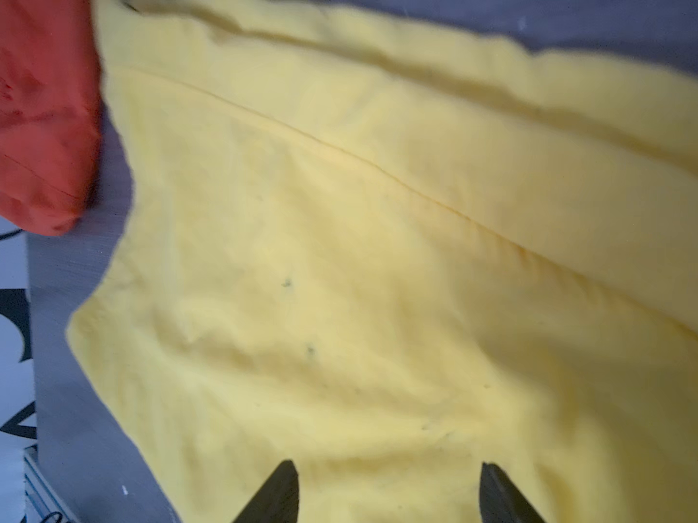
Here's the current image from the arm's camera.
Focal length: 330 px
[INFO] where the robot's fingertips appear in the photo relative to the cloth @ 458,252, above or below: below
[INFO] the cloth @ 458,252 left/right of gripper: right
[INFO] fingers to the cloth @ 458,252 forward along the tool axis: 6.0 centimetres
